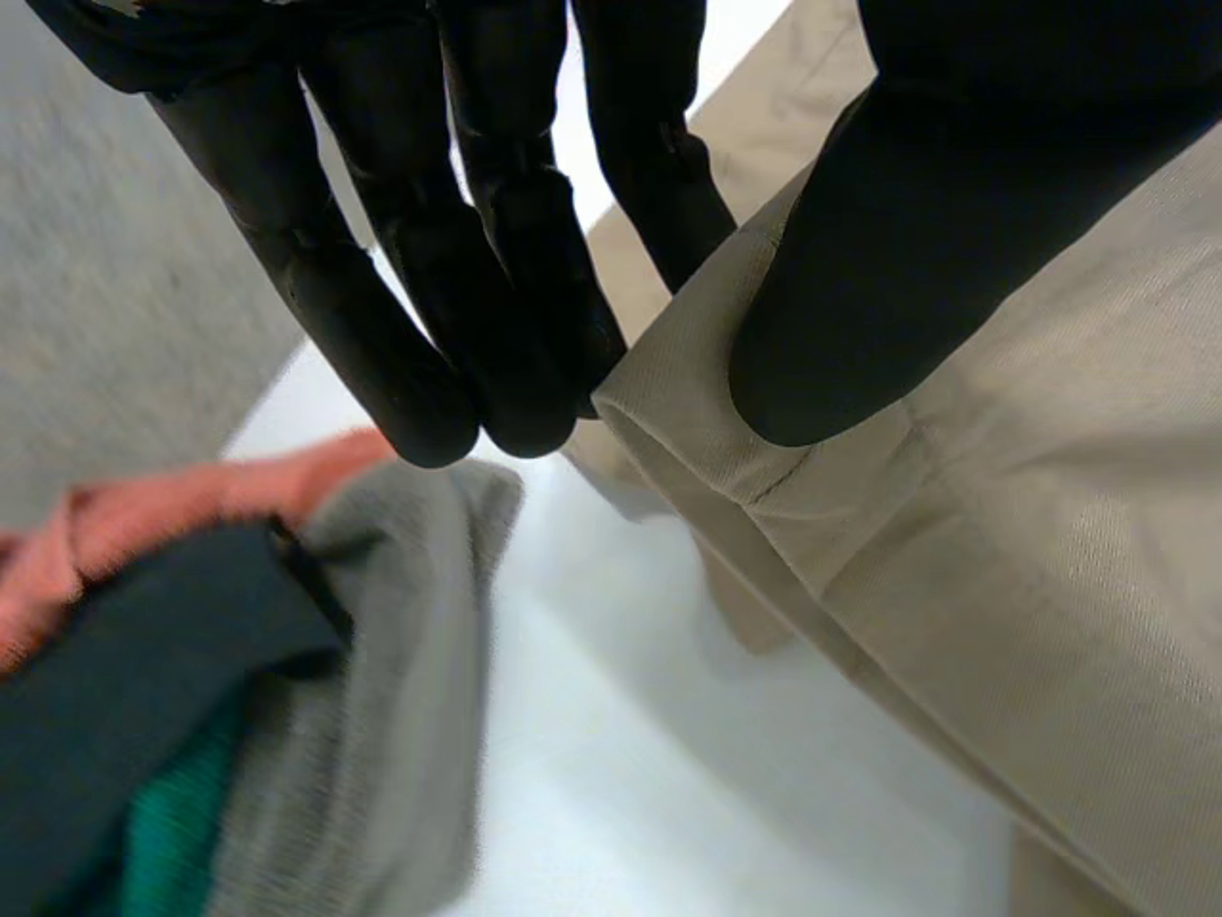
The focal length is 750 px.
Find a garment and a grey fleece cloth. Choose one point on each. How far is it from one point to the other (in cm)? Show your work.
Garment: at (107, 524), depth ≈ 34.2 cm
Grey fleece cloth: at (350, 810), depth ≈ 25.2 cm
Offset in the image plane ≈ 16.9 cm
Depth offset = 34.2 − 25.2 = 9.0 cm
Total distance = √(offset in the image plane² + depth offset²) = √(16.9² + 9.0²) = 19.1 cm
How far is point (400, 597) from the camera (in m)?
0.310
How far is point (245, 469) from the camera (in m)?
0.373
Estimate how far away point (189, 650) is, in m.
0.264
